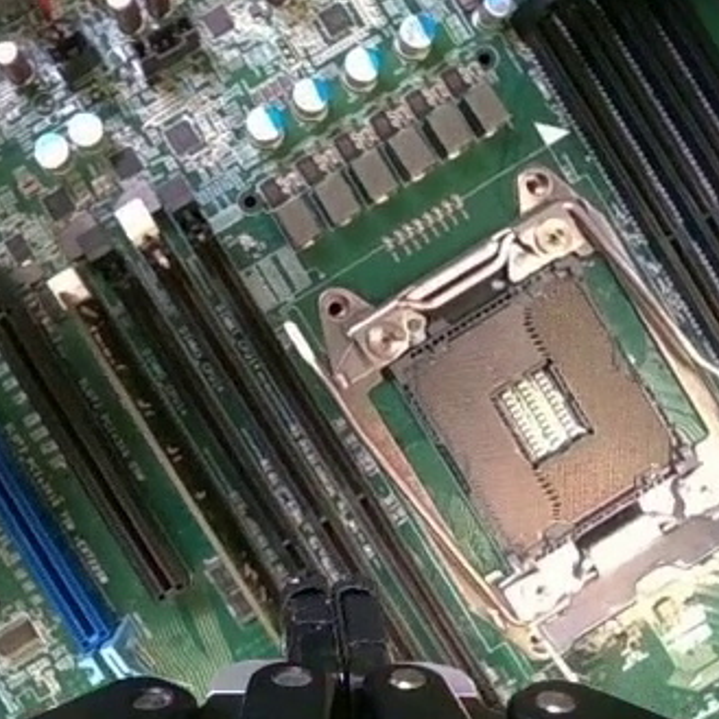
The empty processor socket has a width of 48 millimeters.
